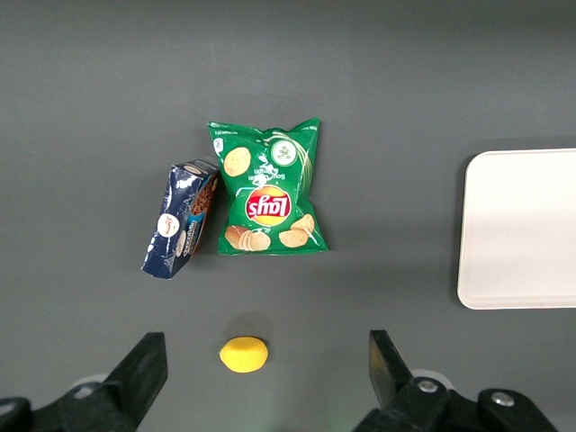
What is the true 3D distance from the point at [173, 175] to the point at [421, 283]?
16.7 inches
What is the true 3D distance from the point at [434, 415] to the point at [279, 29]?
20.4 inches
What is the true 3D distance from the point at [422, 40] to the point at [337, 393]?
23.5 inches
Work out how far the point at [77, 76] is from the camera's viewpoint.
20.0 inches
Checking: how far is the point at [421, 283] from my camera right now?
22.8 inches
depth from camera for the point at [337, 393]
24.9 inches
